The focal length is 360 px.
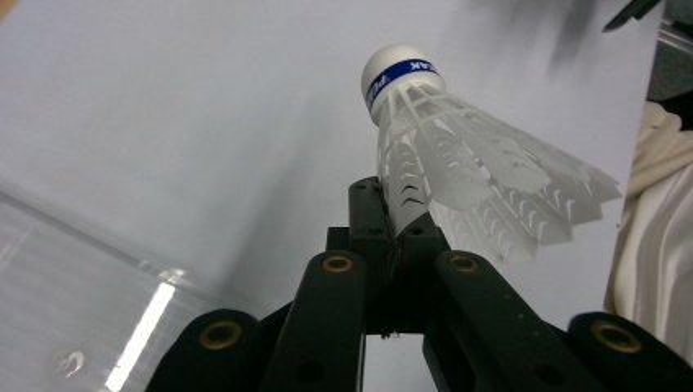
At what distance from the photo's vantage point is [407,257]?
8.2 centimetres

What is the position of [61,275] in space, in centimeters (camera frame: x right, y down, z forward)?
(-18.7, 5.2, 23.0)

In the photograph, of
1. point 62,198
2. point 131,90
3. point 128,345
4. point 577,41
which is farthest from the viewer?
point 577,41

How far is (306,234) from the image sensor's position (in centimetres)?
24.9

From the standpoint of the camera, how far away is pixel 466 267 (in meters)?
0.076

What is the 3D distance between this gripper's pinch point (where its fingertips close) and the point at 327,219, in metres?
0.142

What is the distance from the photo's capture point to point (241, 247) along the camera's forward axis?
0.243m

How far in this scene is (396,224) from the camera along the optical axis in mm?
91

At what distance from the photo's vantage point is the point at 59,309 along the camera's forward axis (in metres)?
0.225

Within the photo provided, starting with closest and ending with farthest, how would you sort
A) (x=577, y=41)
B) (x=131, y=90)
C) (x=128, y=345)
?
(x=128, y=345) → (x=131, y=90) → (x=577, y=41)

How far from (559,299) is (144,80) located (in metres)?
0.349

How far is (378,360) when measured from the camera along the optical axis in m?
0.230

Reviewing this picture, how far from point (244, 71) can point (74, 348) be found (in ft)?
0.730

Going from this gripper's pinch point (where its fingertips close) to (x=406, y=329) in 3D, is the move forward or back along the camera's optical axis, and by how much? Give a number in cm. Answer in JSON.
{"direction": "back", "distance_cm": 2.9}

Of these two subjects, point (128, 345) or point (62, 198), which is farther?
point (62, 198)

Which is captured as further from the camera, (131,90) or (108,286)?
(131,90)

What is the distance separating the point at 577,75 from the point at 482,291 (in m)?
0.318

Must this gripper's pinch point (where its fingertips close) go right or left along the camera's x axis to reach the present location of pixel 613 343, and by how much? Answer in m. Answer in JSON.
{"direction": "right", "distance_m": 0.033}

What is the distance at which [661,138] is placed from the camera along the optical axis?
354mm

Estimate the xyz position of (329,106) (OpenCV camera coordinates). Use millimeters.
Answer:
(-14, -70, 277)

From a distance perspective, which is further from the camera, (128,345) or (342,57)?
(342,57)

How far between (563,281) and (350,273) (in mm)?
245

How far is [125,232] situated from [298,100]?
15.5 centimetres

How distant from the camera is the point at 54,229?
0.237 m

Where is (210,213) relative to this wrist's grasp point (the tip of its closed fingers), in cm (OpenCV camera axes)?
(-10.5, 0.4, 13.5)

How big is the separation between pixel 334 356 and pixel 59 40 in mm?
348

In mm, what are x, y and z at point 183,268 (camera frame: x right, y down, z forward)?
(-109, 48, 237)
